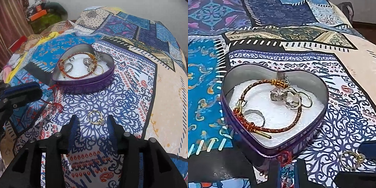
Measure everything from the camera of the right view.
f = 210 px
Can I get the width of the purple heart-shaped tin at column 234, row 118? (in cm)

8.5 centimeters

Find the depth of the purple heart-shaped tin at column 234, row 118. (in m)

0.162 meters

